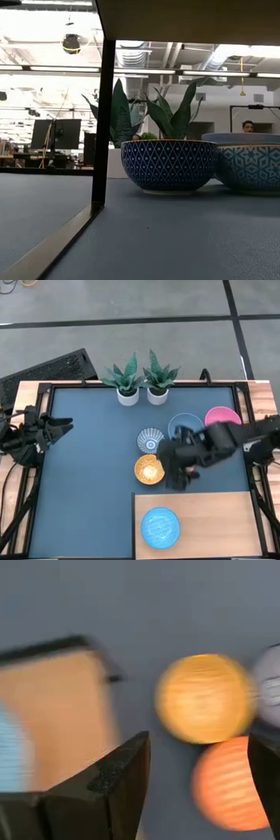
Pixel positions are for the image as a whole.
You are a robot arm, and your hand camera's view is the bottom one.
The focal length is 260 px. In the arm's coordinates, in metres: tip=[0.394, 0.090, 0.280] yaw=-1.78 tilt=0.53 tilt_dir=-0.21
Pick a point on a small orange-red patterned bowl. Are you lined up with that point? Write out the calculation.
Small orange-red patterned bowl: at (228, 783)
Where the gripper would land: (183, 742)
Offset right in the picture: about 0.057 m
Offset up in the picture: about -0.052 m
Picture right, in the arm's axes = (cos(yaw), sin(yaw)) = (cos(-1.78), sin(-1.78)) = (-0.208, -0.978)
Picture up, in the arm's axes = (-sin(yaw), cos(yaw)) = (0.978, -0.208)
Move = offset right * picture right + offset up * picture up = 0.057 * (-0.208, -0.978) + (-0.052) * (0.978, -0.208) = (-0.063, -0.045) m
Goal = tip + move = (0.394, 0.090) + (-0.063, -0.045) = (0.331, 0.045) m
Length of the move = sqrt((-0.063)^2 + (-0.045)^2) = 0.077 m
Lined up (within 0.02 m)? 0.077 >= 0.02, so no
